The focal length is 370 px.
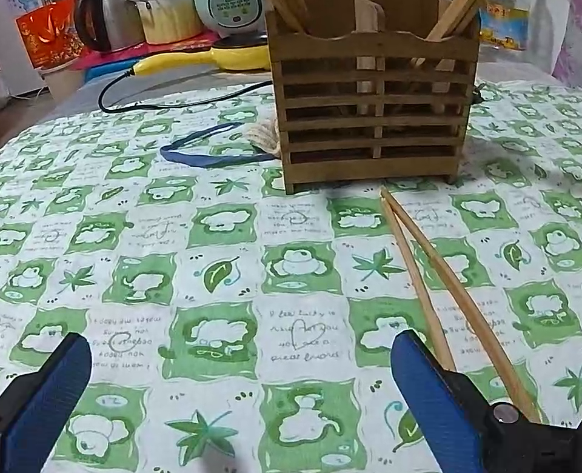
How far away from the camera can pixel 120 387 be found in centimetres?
15.5

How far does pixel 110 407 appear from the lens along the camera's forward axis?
14.6 cm

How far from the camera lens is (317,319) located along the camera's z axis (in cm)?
18.7

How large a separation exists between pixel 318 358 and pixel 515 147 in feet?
0.976

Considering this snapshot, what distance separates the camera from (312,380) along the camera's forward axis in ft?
0.529

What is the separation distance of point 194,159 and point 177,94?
234mm

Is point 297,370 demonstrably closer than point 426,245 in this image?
Yes

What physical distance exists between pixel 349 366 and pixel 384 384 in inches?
0.74

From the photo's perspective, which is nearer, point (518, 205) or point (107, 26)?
point (518, 205)

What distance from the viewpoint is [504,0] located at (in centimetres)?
55.7

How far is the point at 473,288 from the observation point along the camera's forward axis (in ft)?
0.647

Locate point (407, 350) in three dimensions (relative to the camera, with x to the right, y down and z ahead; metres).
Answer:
(0.036, 0.034, 0.106)

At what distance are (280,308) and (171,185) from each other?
0.155 meters

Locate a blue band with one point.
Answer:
(210, 148)

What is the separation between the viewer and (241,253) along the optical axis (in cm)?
22.6

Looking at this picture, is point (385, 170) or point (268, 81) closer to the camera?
point (385, 170)

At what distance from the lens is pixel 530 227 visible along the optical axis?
0.754 feet

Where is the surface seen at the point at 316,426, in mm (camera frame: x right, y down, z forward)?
(13, 80, 144)

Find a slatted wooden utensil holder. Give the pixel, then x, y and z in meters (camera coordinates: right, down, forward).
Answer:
(374, 109), at (0.059, -0.086, 0.241)
